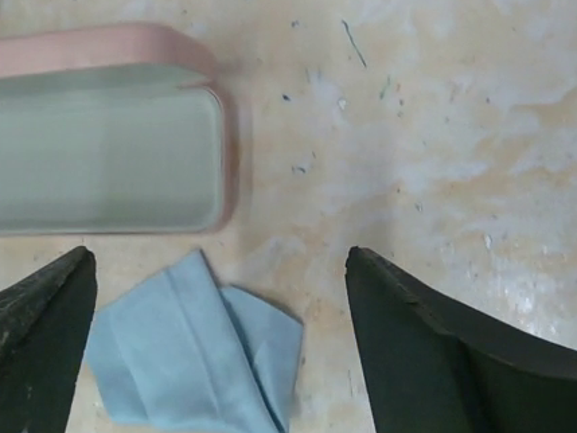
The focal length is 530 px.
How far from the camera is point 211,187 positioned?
0.246 m

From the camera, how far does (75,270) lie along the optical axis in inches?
4.87

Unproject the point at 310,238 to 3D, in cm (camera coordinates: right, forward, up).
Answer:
(0.9, 23.8, -1.0)

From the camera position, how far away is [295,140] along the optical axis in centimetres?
24.1

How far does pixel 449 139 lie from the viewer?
229mm

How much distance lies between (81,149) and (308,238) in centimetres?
12.4

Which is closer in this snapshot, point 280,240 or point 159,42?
point 159,42

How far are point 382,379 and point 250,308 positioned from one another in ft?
0.408

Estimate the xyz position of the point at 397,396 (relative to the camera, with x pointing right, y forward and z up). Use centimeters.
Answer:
(2.2, 11.0, -3.6)

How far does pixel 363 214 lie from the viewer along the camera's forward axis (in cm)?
23.4

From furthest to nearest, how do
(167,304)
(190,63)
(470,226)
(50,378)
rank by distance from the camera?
(167,304), (470,226), (190,63), (50,378)

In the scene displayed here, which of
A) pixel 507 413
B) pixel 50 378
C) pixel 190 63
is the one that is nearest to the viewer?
pixel 507 413

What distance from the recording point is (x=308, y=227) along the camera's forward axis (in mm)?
238

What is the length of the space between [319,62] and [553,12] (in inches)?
3.86

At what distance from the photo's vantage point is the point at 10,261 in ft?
0.869

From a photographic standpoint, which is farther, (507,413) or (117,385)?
(117,385)

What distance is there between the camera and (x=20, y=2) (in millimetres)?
271

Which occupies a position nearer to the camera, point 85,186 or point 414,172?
point 414,172

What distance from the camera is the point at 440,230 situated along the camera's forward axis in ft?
0.749

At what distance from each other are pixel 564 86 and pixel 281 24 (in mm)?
123

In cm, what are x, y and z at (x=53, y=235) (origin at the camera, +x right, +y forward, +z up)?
(-12.1, 26.1, -1.0)

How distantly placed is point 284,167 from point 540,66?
114 millimetres

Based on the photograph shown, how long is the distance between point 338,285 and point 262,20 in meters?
0.128
